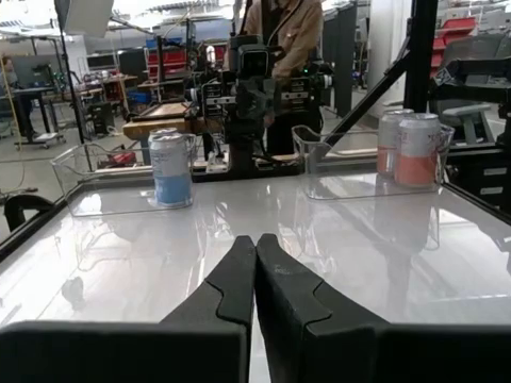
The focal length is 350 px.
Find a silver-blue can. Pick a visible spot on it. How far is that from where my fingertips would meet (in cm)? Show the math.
Where the fingertips would meet: pixel (257, 254), depth ≈ 11.0 cm
Silver-blue can: pixel (170, 167), depth ≈ 61.9 cm
Ahead = object depth − fingertip depth = 61.9 − 11.0 = 50.9 cm
Right of the fingertips ≈ -10.7 cm
Down from the fingertips ≈ -6.8 cm
Straight-line distance = √(ahead² + right² + down²) = √(50.9² + (-10.7)² + (-6.8)²) = 52.5 cm
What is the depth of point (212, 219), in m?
0.582
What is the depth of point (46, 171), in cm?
364.5
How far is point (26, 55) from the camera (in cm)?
422.1
